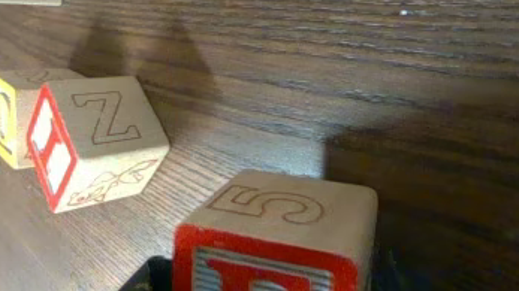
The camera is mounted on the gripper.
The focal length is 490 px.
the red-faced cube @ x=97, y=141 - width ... 4.2 cm.
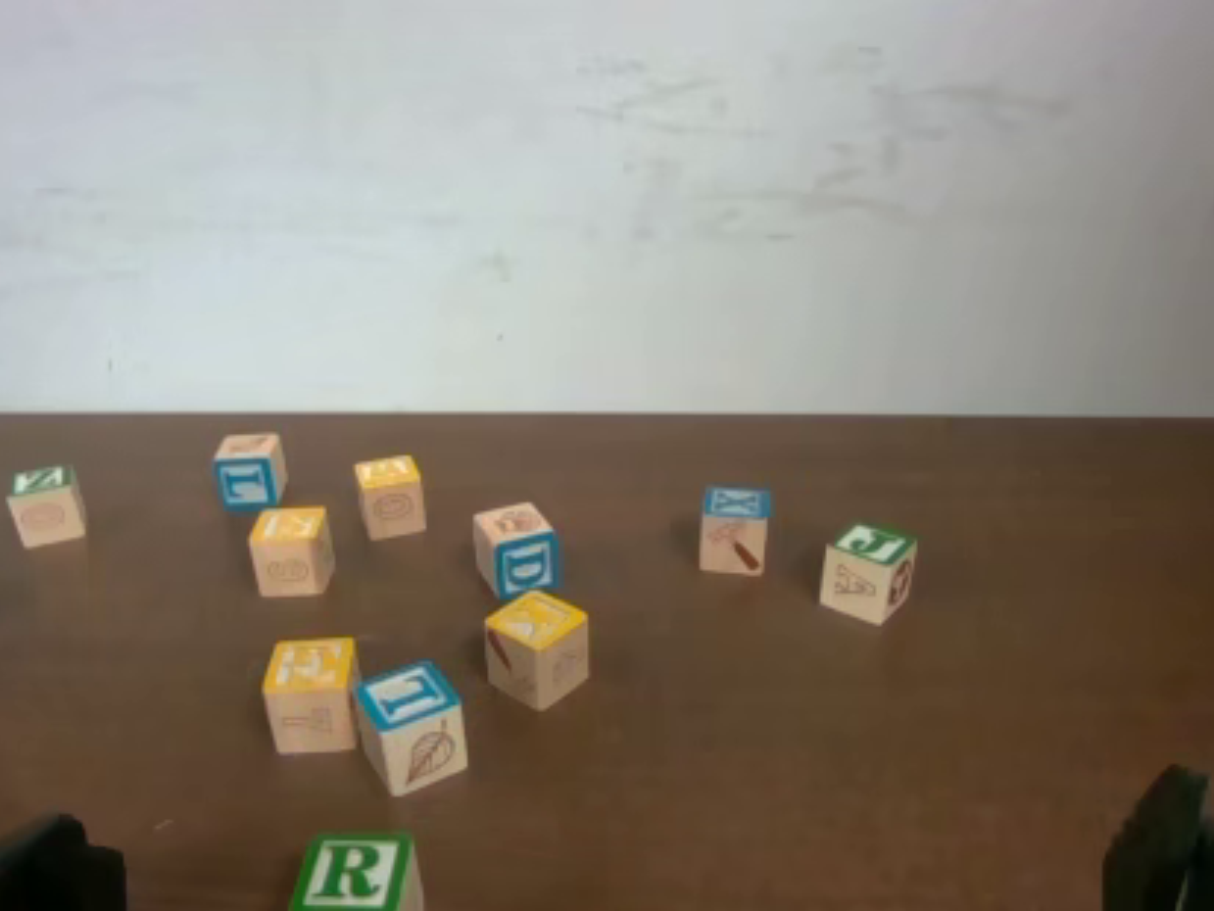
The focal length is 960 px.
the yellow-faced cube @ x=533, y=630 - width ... 4.1 cm.
